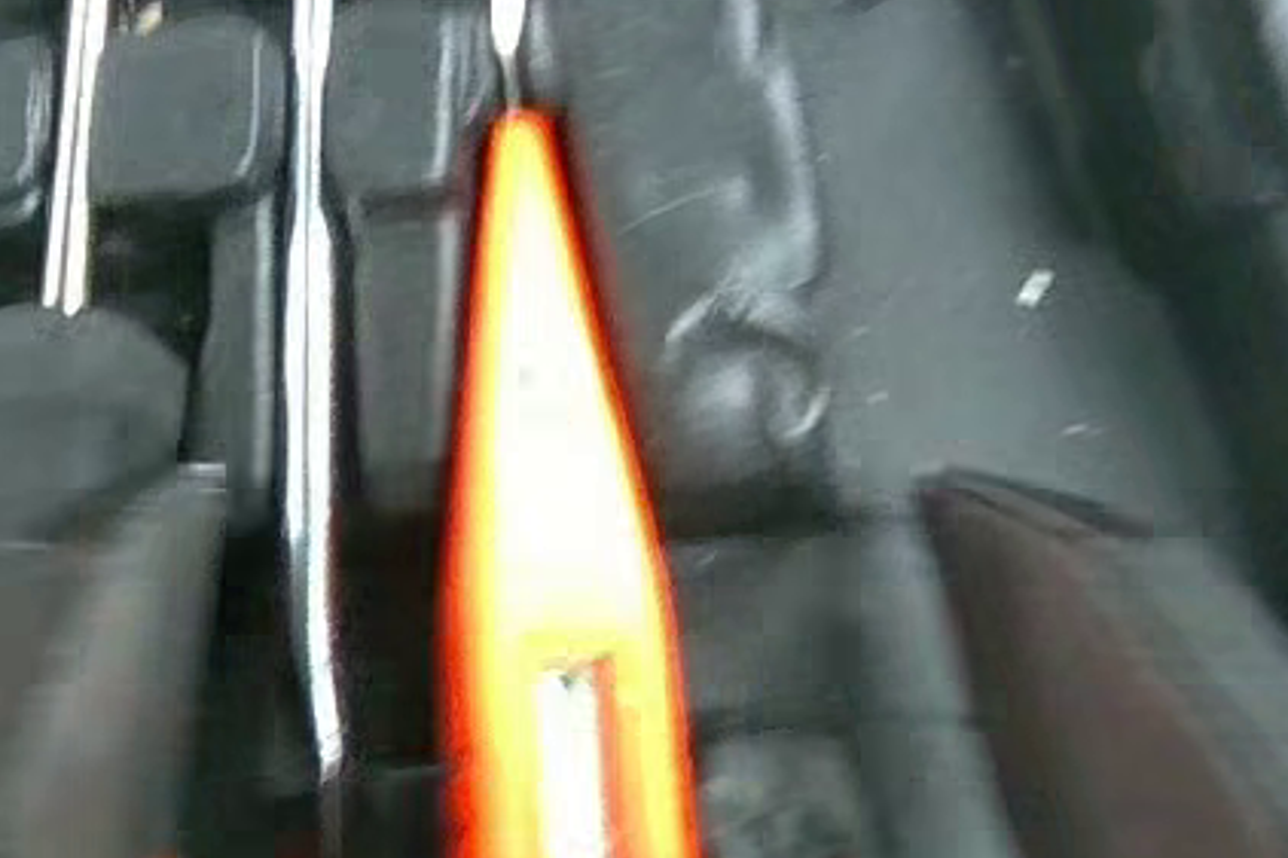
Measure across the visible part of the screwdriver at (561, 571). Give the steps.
True size ≈ 1.7 cm
Opposite edges: (443, 582), (662, 562)
Apparent size = sqrt((662 - 443)^2 + (582 - 562)^2) = 220 px
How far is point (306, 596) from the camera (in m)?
0.100
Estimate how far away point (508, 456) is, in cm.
9.4
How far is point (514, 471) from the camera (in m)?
0.093
